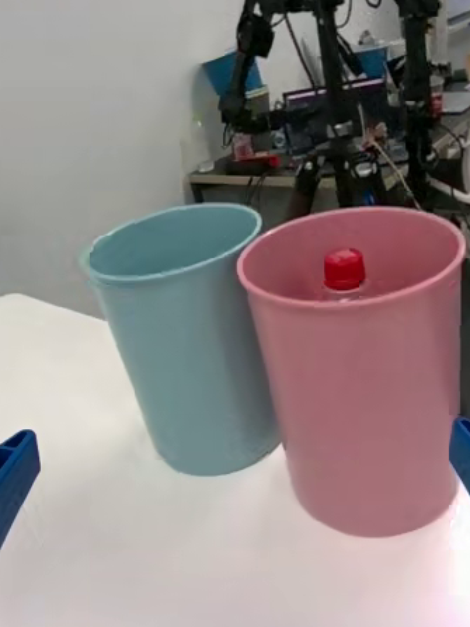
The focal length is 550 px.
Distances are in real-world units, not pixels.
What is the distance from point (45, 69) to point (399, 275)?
139.9 cm

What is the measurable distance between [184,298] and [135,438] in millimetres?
239

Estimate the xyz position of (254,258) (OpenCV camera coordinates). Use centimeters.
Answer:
(1.6, -4.4, 44.1)

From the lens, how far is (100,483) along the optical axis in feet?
1.844

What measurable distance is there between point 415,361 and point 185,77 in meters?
1.812

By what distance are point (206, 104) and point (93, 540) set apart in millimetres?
1820

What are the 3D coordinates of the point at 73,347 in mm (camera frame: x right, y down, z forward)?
(-238, 49, 820)

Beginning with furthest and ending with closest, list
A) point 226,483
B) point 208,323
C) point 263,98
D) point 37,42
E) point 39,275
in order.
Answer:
1. point 263,98
2. point 39,275
3. point 37,42
4. point 226,483
5. point 208,323

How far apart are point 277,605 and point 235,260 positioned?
262 millimetres

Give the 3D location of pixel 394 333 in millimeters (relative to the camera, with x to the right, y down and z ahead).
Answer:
(100, 12, 346)

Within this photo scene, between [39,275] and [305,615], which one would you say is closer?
[305,615]

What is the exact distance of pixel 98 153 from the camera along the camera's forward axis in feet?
5.618

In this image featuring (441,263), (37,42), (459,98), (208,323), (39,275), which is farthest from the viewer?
(459,98)

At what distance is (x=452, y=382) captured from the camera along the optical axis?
0.397 meters

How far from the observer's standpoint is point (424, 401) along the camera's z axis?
38.1 cm

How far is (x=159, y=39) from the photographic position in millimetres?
1789

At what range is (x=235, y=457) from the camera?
1.749ft

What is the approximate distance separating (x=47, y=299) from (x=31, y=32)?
75.5cm

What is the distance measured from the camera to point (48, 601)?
1.494 feet

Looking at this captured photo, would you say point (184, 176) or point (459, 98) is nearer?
point (184, 176)

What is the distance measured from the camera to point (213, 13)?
6.417 feet

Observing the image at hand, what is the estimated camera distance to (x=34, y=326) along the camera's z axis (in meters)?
0.900

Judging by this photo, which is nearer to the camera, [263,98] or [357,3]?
[263,98]
